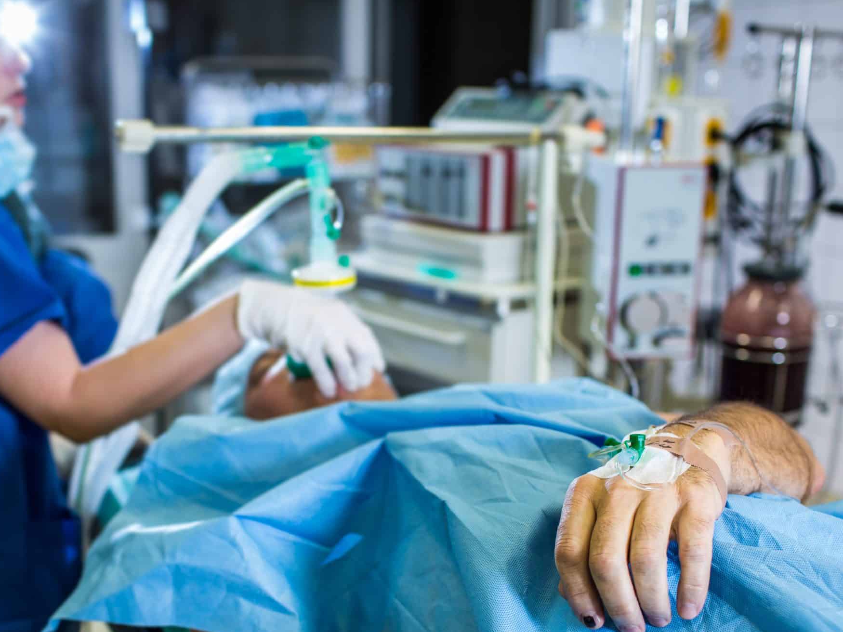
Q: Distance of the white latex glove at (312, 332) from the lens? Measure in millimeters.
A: It's roughly 1290 millimeters from the lens.
